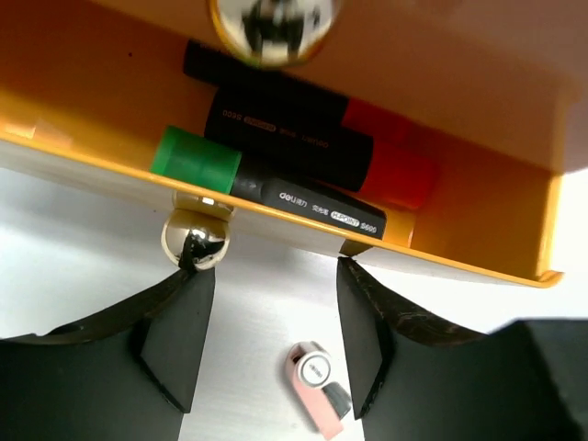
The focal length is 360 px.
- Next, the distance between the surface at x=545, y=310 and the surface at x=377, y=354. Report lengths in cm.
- Approx. 33.3 cm
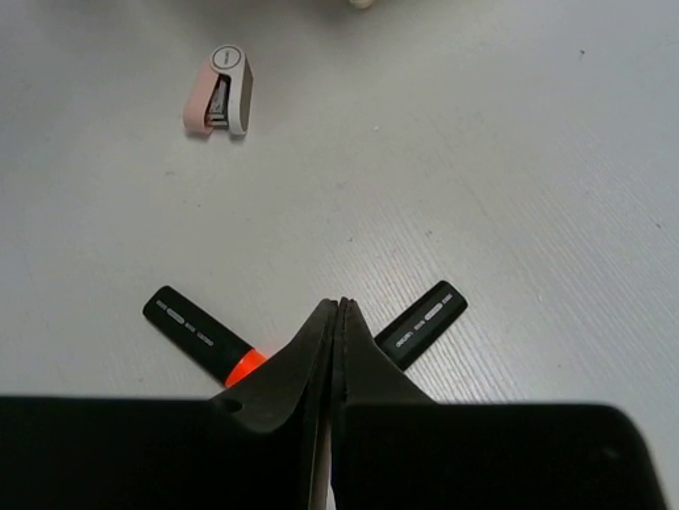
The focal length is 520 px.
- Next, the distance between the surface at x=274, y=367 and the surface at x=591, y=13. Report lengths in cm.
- Approx. 44.2 cm
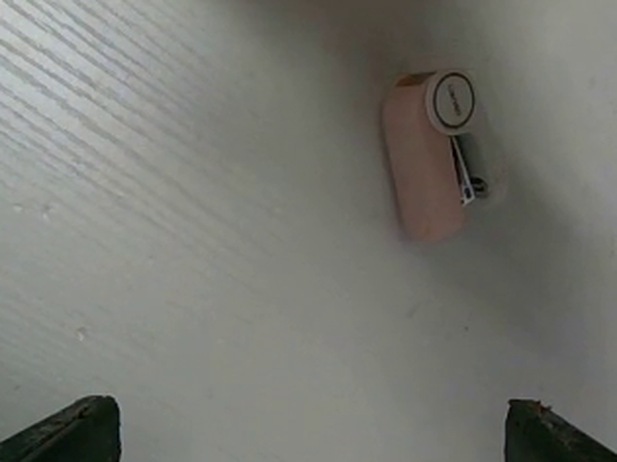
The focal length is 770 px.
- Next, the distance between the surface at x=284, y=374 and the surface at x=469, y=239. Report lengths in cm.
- Approx. 10.9 cm
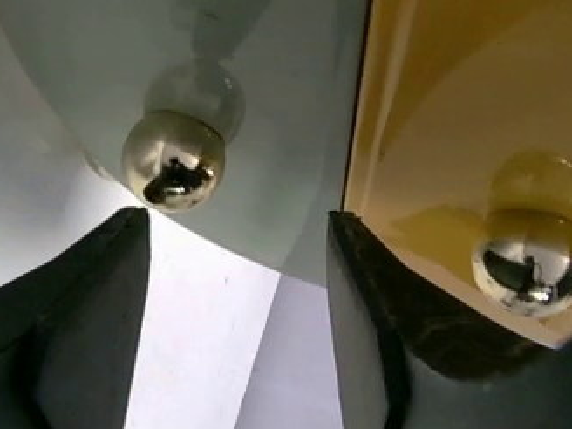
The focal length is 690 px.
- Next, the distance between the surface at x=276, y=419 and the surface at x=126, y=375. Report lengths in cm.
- Approx. 86.4 cm
